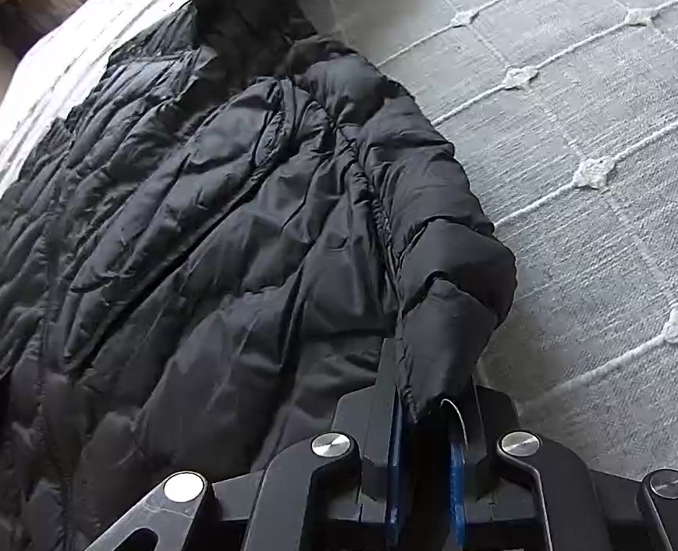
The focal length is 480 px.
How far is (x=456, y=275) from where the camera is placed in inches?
4.52

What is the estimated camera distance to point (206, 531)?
0.070m

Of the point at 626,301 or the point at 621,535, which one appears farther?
the point at 626,301

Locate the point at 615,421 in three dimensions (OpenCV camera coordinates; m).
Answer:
(0.080, 0.046, 0.122)

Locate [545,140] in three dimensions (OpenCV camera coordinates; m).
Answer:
(0.081, -0.053, 0.173)

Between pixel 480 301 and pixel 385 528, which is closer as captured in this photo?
pixel 385 528

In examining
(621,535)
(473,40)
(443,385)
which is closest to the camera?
(621,535)

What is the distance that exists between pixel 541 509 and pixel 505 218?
124mm

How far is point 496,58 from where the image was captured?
0.674 ft

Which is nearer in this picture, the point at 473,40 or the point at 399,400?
the point at 399,400

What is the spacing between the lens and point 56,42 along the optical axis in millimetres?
1023

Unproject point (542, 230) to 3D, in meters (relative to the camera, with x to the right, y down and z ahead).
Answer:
(0.072, -0.015, 0.159)

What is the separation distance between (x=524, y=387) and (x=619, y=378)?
0.099 ft

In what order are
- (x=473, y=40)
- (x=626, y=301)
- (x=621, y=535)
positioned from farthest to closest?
(x=473, y=40), (x=626, y=301), (x=621, y=535)

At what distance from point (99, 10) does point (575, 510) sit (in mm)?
1196

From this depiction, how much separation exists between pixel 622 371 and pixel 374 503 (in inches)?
3.77

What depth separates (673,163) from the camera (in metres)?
0.140

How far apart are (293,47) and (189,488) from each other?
23.5 cm

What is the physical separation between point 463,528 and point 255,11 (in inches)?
11.89

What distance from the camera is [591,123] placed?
16.5 cm

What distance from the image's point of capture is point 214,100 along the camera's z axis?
268 millimetres

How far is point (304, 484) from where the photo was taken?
7.4cm

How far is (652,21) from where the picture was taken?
16.5 cm
